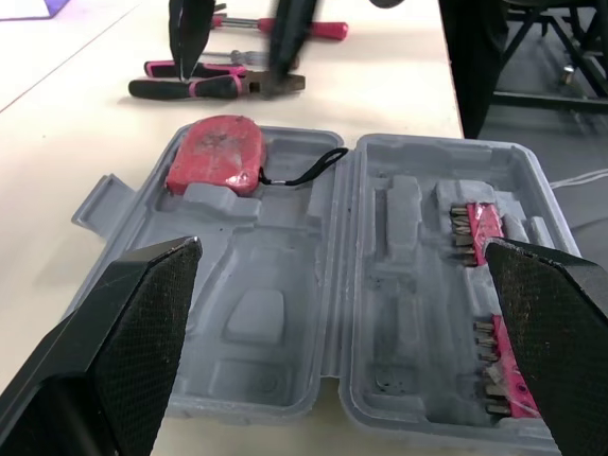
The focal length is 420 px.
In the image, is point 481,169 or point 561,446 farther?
point 481,169

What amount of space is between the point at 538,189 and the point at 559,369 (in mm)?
221

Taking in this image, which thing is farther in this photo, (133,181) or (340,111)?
(340,111)

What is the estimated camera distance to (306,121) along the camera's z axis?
0.34 m

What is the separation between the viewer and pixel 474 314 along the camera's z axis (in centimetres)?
20.3

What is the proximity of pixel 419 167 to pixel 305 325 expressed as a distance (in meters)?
0.14

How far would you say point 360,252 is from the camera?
223mm

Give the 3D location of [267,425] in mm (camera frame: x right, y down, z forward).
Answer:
(-15, 81, 172)

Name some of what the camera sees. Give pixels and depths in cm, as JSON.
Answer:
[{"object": "scuffed red tape measure", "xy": [213, 156], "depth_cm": 27.4}]

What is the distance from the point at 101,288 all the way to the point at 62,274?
19.2 centimetres

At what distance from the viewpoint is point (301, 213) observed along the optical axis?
0.26 m

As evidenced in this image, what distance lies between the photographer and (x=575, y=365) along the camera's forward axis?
2.71 inches

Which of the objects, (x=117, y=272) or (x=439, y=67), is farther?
(x=439, y=67)

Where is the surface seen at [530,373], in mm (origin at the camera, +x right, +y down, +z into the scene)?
(45, 29, 84)

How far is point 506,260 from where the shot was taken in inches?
3.63

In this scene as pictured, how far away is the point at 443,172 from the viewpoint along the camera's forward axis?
0.28 meters

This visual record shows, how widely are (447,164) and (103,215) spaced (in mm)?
218

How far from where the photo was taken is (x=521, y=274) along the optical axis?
8.6 centimetres
